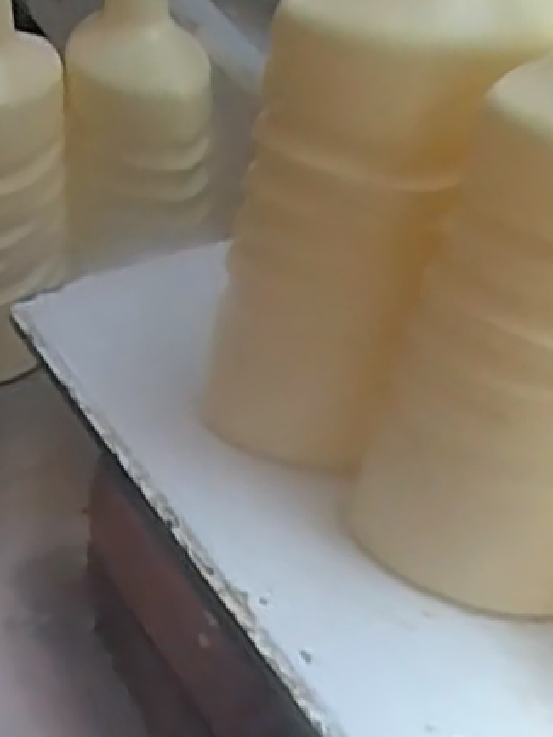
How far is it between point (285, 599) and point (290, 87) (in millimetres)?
170

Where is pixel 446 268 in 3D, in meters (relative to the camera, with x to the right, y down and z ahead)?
(0.050, -0.030, 0.344)

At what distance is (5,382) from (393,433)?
304 mm

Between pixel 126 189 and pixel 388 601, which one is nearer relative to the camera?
pixel 388 601

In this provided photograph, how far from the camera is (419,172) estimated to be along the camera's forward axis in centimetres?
36.0

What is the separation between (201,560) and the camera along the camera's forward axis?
1.305 feet

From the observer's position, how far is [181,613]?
409mm

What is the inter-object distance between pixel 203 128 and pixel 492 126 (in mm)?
278

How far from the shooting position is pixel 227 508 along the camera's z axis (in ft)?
1.373

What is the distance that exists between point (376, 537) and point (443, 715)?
2.63 inches

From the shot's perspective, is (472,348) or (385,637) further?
(385,637)

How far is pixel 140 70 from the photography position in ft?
1.813

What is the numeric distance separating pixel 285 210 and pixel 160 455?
0.112 m

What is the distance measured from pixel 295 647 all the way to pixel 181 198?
0.957 feet

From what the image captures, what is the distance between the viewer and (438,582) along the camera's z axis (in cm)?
39.5

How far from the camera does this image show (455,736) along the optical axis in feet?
1.169

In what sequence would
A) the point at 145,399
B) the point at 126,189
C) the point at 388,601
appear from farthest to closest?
the point at 126,189
the point at 145,399
the point at 388,601

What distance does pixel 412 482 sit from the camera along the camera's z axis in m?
0.386

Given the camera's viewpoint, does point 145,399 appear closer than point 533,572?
No

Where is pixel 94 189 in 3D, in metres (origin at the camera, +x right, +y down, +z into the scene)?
(-0.096, -0.094, 0.589)

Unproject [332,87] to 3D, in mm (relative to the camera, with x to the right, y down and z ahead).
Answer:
(16, -84, 342)

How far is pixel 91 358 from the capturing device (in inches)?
18.18

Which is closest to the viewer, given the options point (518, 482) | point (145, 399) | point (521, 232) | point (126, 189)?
point (521, 232)
